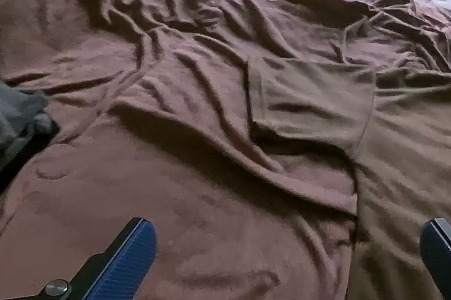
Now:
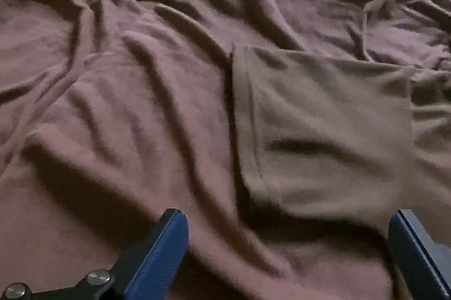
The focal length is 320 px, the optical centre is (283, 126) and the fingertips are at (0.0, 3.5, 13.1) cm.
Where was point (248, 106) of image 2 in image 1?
[258, 87]
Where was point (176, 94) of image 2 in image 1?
[211, 82]
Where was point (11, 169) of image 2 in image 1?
[100, 119]
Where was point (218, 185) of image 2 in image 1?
[237, 124]
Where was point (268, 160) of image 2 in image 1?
[270, 113]
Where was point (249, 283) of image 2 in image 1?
[253, 168]
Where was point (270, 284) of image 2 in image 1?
[267, 172]
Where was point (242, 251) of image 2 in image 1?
[250, 156]
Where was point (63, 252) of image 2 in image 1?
[138, 159]
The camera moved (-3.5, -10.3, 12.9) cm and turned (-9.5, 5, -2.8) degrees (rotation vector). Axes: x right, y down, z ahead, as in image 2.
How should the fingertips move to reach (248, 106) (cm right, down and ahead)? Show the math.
Match in image 1: (258, 87)
Lens distortion: small
Without the rotation = (258, 87) rotated by (9.5, -5, 2.8) degrees = (232, 29)
Parallax in y = 29 - 106 = -77 px
Pixels from centre = 29 - 126 = -97 px
Depth = (focal length × move down - pixels from centre × move ahead) / parallax = (320 × (-10.3) - (-97) × 12.9) / (-77) = (-3296 - (-1251.3)) / (-77) = -2044.7 / (-77) = 26.6 cm
Right of the camera = (x - centre x) × depth / focal length = (248 - 283) × 26.6 / 320 = -2.9 cm
Down from the camera = (y - centre y) × depth / focal length = (106 - 126) × 26.6 / 320 = -1.7 cm
From the fingertips = (right, down, depth) - fingertips = (-2.9, -1.7, 26.6) - (0.0, 3.5, 13.1) = (-2.9, -5.2, 13.5) cm
Is that point where the fingertips would close? no
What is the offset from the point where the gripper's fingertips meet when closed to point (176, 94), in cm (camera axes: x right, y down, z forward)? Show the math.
Match in image 1: (211, 82)
Lens distortion: small
Without the rotation = (211, 82) rotated by (9.5, -5, 2.8) degrees = (181, 20)
Parallax in y = 20 - 94 = -74 px
Pixels from centre = 20 - 126 = -106 px
Depth = (focal length × move down - pixels from centre × move ahead) / parallax = (320 × (-10.3) - (-106) × 12.9) / (-74) = (-3296 - (-1367.4)) / (-74) = -1928.6 / (-74) = 26.1 cm
Right of the camera ≈ -9.2 cm
Down from the camera ≈ -2.7 cm
From the fingertips = (right, down, depth) - fingertips = (-9.2, -2.7, 26.1) - (0.0, 3.5, 13.1) = (-9.2, -6.2, 13.0) cm
Is that point where the fingertips would close? no
